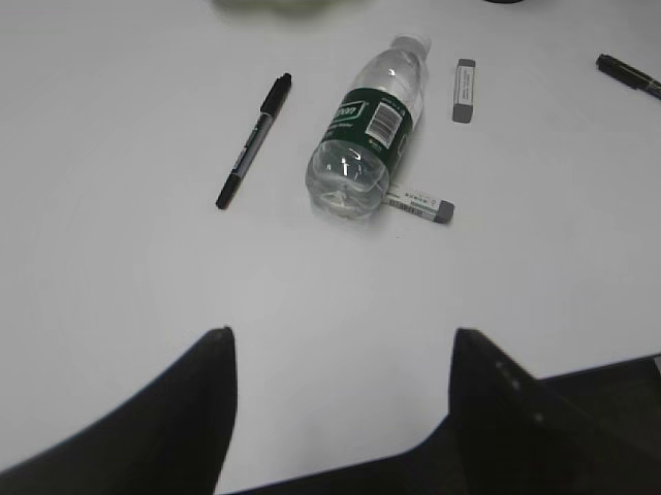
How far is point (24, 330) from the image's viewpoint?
334 mm

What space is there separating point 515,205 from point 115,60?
363mm

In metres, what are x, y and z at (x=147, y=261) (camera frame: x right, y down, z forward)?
(-0.130, 0.023, 0.360)

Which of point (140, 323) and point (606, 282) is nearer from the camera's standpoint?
point (140, 323)

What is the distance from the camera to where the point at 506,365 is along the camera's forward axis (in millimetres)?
98

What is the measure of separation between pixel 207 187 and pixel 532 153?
26.2 cm

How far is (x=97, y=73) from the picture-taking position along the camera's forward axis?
44.6 cm

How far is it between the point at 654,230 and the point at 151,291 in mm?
369

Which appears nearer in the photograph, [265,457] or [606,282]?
[265,457]

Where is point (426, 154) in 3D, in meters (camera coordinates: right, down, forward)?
(0.078, -0.061, 0.413)

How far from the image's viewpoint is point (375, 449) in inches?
12.00

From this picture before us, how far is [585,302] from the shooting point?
0.354m

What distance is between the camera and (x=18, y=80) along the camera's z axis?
439mm

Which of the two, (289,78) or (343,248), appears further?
(289,78)

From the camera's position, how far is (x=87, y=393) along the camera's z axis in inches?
12.45

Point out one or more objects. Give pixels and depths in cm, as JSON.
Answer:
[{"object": "bottle", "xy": [369, 144], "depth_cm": 34.6}, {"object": "pen", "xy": [254, 138], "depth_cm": 40.6}]

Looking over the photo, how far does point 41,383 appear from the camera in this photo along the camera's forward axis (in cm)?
31.9

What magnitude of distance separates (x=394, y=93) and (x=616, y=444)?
0.326 metres
